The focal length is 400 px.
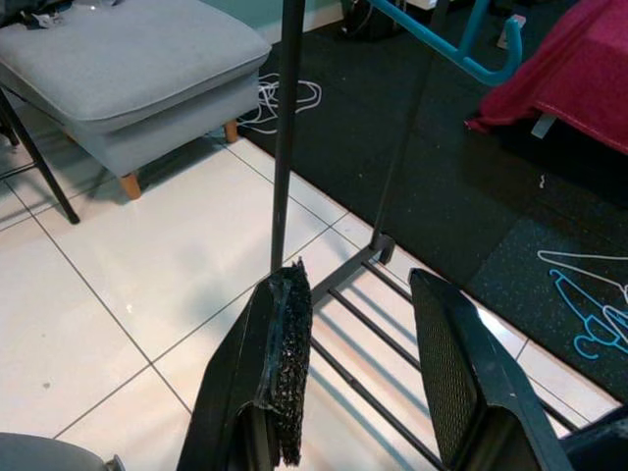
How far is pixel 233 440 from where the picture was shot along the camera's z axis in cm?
6.1

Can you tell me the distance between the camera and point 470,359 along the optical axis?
72mm

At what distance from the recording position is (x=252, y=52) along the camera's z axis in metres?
0.960

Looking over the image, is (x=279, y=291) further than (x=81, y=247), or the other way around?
(x=81, y=247)

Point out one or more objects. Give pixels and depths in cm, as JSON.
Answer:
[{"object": "white tiled floor", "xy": [119, 276], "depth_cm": 91.3}]

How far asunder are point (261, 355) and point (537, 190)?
1251mm

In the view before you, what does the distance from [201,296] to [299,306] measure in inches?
33.62

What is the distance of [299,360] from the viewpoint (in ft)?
0.277

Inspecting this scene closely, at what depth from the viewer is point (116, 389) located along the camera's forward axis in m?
0.752

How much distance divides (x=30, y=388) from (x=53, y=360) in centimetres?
5.5

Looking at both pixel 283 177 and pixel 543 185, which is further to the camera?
pixel 543 185

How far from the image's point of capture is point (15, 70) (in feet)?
2.769

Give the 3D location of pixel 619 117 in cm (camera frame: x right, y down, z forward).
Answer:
(77.5, -28.9, 99.9)

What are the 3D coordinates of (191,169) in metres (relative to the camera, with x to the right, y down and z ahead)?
(-0.350, -0.178, 1.141)

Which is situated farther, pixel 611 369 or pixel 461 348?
pixel 611 369

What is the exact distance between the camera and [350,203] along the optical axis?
1067mm

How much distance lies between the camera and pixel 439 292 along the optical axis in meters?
0.090

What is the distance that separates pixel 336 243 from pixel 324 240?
3.1 centimetres
